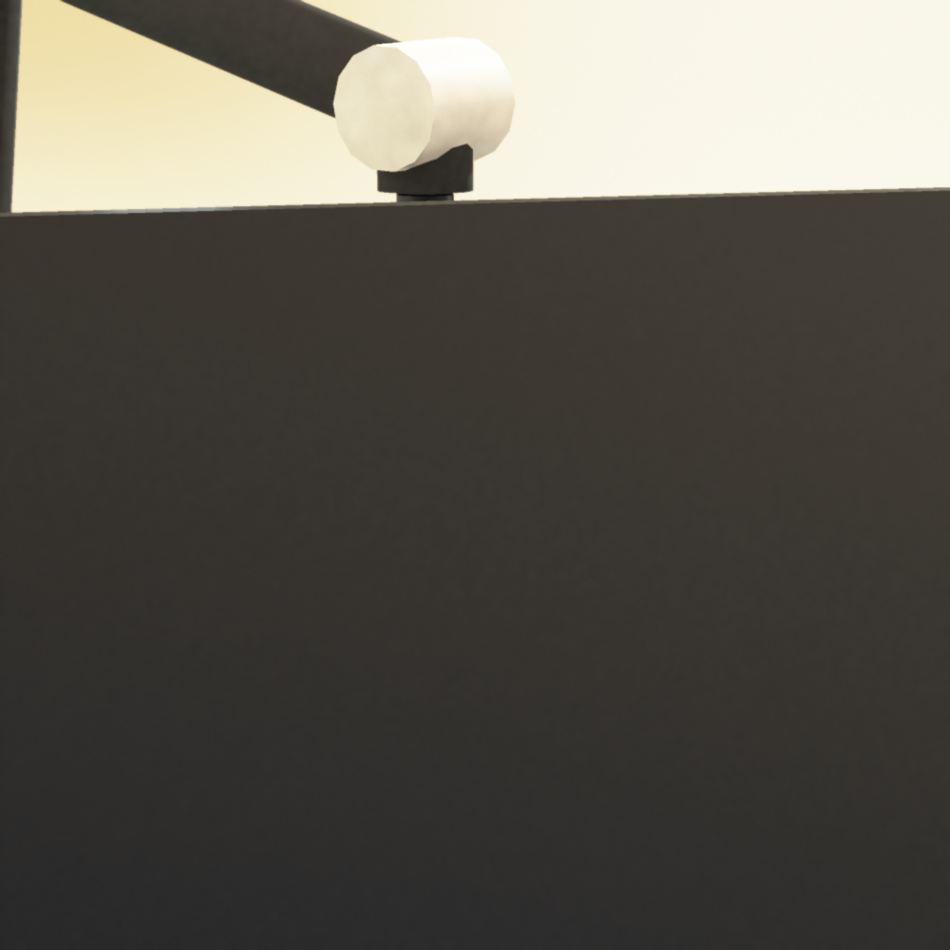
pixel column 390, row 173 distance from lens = 3.37 meters.
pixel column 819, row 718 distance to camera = 3.44 meters.
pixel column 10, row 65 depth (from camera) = 3.65 meters.
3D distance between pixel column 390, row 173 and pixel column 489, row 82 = 0.11 meters.
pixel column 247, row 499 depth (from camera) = 3.19 meters.
